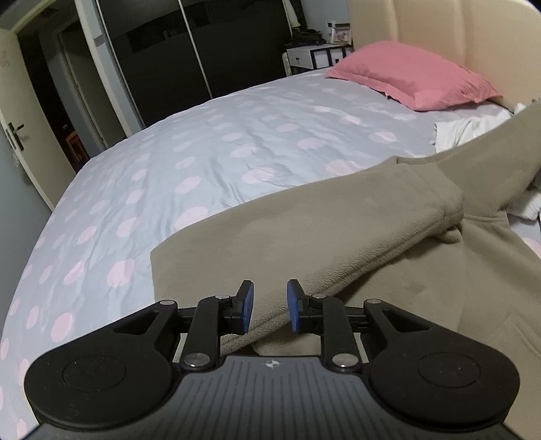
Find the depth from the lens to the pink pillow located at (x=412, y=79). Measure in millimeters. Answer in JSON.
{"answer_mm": 709}
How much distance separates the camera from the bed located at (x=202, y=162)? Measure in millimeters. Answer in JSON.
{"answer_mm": 672}
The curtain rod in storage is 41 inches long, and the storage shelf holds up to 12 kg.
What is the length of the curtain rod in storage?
The curtain rod in storage is 41 inches long.
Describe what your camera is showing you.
Your black gripper is in front of a bed with a patterned sheet, a greyish-brown piece of fabric laid across it and a pillow near the far end, with a wardrobe and a door behind.
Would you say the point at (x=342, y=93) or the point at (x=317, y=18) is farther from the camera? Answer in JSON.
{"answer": "point at (x=317, y=18)"}
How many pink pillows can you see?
Just one
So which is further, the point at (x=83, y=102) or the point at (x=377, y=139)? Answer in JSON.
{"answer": "point at (x=83, y=102)"}
